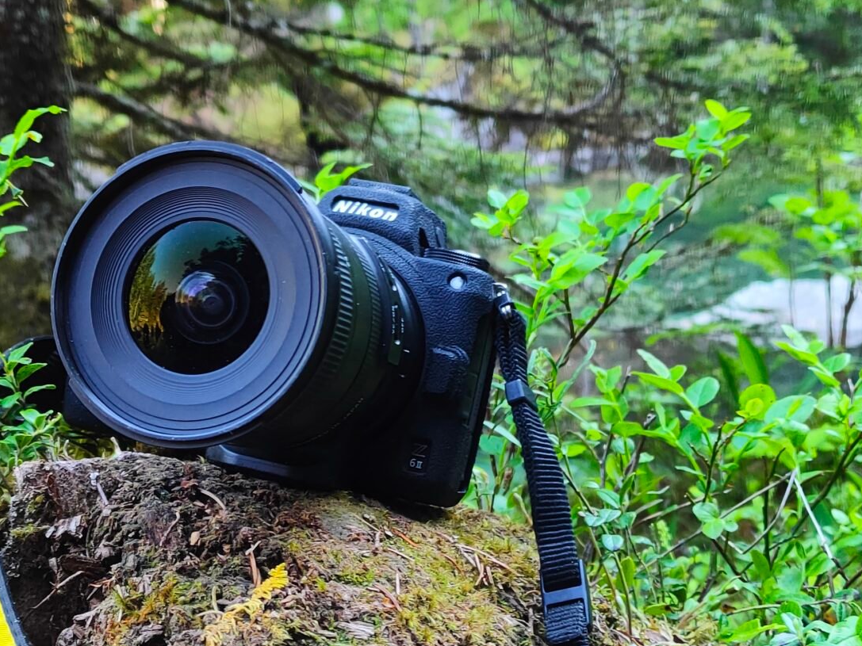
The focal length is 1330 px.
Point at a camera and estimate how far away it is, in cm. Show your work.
Location: (276, 324)
Edge pixels: (61, 251), (488, 393)
Size in pixels = √((488 − 61)² + (393 − 251)²) = 450 px
Real size ≈ 15.0 cm
Depth = focal length × real size ÷ size in pixels = 1330 × 15.0 ÷ 450 = 44.3 cm
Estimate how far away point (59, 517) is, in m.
0.459
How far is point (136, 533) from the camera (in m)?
0.447
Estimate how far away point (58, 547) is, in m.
0.457
